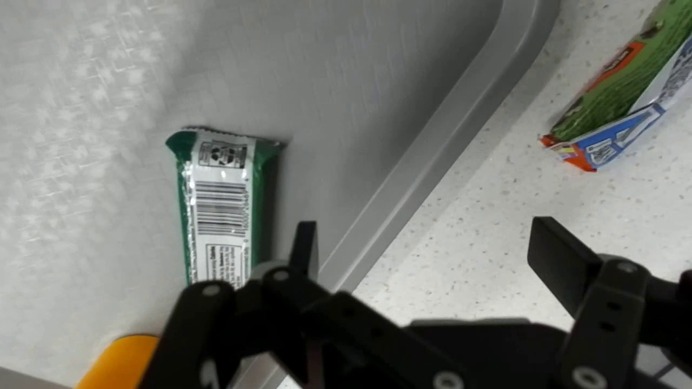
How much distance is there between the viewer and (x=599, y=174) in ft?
0.797

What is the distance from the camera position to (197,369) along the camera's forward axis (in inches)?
3.12

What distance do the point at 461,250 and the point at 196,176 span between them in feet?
0.556

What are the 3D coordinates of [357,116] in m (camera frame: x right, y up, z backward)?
(0.004, 0.039, -0.213)

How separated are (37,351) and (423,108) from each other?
11.71 inches

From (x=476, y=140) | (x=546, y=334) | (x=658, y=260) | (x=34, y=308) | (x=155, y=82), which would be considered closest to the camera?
(x=546, y=334)

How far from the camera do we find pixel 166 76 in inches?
7.71

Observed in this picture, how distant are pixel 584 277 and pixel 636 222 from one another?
18.4 cm

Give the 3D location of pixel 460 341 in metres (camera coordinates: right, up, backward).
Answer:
(0.025, -0.034, -0.088)

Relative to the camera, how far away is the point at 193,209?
0.666ft

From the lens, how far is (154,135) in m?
0.208

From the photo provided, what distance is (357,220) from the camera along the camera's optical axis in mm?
240

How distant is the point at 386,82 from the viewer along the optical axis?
206mm

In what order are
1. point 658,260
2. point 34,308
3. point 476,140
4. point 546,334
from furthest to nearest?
1. point 658,260
2. point 34,308
3. point 476,140
4. point 546,334

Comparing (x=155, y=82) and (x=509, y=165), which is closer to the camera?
(x=155, y=82)

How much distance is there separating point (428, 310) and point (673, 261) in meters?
0.175

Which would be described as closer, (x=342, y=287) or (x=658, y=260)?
(x=342, y=287)

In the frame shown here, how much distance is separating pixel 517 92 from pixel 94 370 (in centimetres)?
30.0

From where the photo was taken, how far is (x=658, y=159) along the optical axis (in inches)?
9.51

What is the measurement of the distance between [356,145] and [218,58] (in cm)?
8.3

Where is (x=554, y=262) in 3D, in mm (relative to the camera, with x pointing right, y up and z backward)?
(73, -26, -139)

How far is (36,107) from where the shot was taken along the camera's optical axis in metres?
0.197

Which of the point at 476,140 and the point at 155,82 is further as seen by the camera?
the point at 476,140
